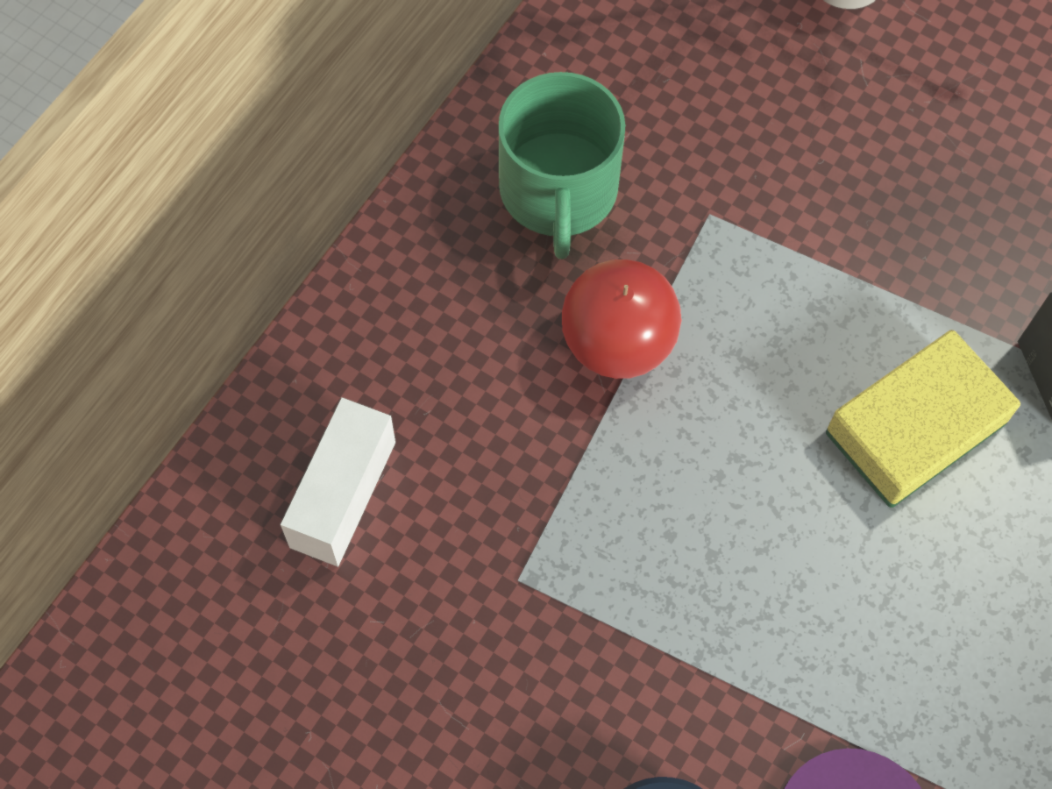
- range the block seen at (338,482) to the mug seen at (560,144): 31 cm.
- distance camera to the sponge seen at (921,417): 104 cm.
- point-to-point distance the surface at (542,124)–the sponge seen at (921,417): 33 cm.
